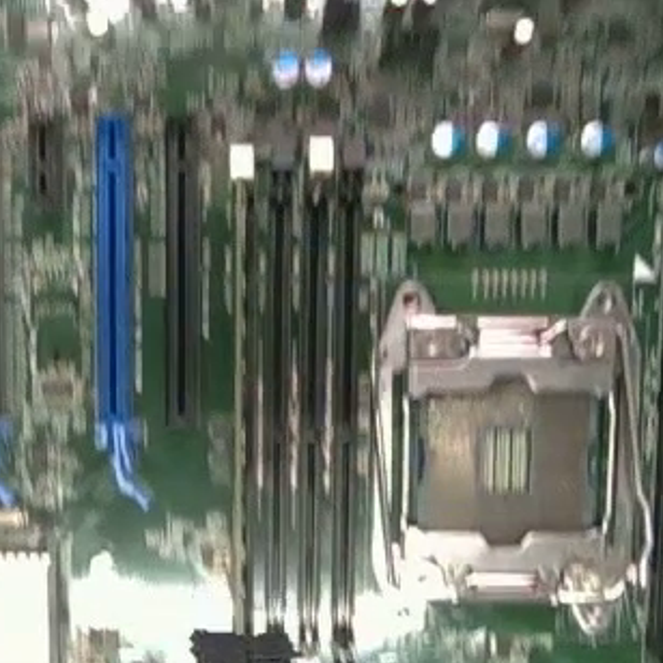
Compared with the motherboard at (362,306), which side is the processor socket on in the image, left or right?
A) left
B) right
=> B) right
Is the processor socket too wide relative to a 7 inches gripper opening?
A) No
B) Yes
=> A) No
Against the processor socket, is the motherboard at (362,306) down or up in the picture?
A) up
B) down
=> A) up
